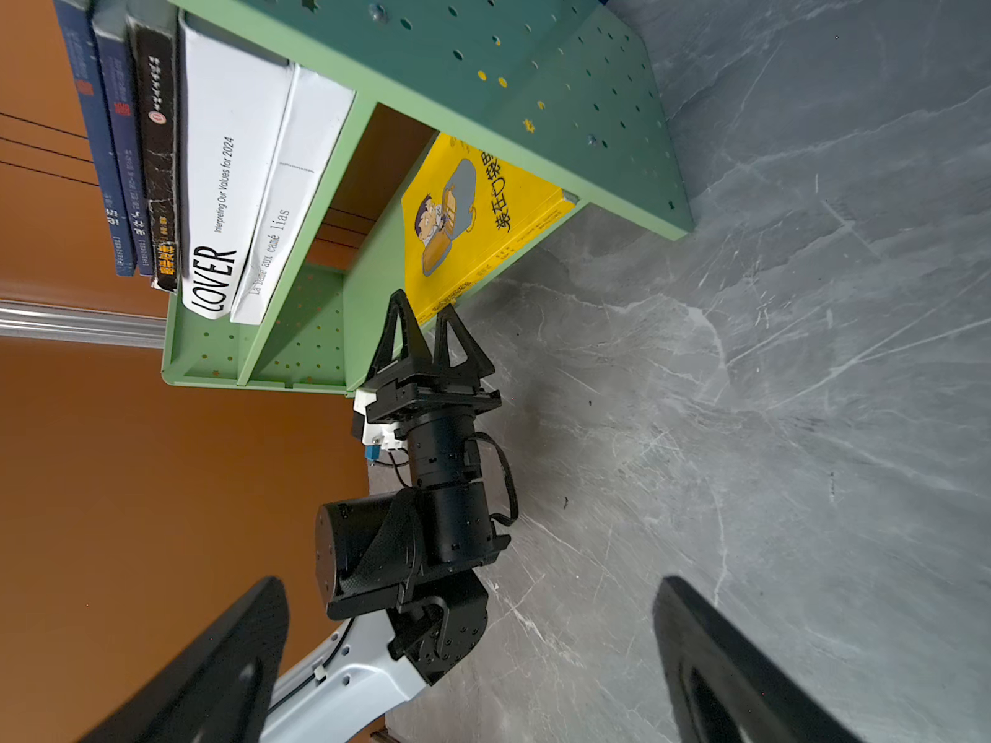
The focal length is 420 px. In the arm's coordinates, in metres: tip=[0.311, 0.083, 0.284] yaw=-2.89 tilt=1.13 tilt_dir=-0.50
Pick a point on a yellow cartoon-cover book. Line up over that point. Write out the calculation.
Yellow cartoon-cover book: at (479, 207)
Spot straight below the gripper: (857, 504)
Offset right in the picture ≈ -0.167 m
Offset up in the picture ≈ 0.212 m
Picture right, in the arm's axes = (cos(yaw), sin(yaw)) = (cos(-2.89), sin(-2.89)) = (-0.969, -0.249)
Picture up, in the arm's axes = (-sin(yaw), cos(yaw)) = (0.249, -0.969)
Move = offset right × picture right + offset up × picture up = -0.167 × (-0.969, -0.249) + 0.212 × (0.249, -0.969) = (0.215, -0.164) m
Goal = tip + move = (0.311, 0.083) + (0.215, -0.164) = (0.526, -0.081) m
Distance to move = √(0.215² + (-0.164)²) = 0.270 m
Lined up already (within 0.02 m)? 0.270 ≥ 0.02, so no
